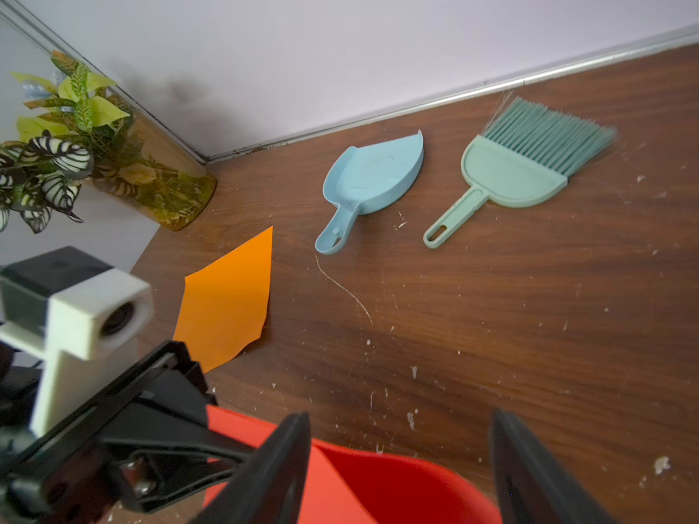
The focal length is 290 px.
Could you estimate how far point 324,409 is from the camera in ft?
0.968

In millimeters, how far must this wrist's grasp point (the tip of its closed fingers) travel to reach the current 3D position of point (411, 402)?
173

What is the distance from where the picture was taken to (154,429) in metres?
0.183

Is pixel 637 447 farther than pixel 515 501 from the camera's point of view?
Yes

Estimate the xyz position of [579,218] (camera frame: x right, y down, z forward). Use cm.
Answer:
(20.5, -3.6, 23.8)

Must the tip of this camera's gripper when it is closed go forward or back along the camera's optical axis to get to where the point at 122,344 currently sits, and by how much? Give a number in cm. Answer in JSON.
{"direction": "forward", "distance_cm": 8.1}

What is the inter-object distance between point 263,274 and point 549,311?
1.248 ft

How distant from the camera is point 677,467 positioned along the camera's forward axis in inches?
5.70

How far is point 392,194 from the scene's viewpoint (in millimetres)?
365

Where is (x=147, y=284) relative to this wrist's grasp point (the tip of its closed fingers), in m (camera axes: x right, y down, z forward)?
(-0.123, -0.039, 0.084)

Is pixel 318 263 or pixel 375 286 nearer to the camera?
pixel 375 286

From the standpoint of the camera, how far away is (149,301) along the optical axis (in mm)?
182

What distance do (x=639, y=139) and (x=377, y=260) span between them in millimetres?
278

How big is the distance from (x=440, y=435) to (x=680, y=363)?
0.167 m

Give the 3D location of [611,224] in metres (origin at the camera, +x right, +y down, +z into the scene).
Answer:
(0.221, -0.030, 0.221)

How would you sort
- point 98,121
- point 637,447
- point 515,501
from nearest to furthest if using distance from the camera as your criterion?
point 515,501
point 637,447
point 98,121

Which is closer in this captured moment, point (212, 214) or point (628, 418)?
point (628, 418)

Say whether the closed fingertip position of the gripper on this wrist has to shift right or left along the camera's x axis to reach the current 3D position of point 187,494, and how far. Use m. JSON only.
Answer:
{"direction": "left", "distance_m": 0.112}

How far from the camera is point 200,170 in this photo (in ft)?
2.311

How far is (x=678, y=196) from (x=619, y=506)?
21.8 centimetres

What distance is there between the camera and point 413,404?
9.72 inches

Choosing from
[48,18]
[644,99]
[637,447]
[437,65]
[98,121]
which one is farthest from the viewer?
[48,18]

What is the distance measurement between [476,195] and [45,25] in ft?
2.835

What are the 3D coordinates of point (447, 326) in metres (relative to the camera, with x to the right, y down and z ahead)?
(0.092, 0.056, 0.262)

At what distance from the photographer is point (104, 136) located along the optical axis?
561 mm

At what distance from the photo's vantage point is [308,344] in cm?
34.8
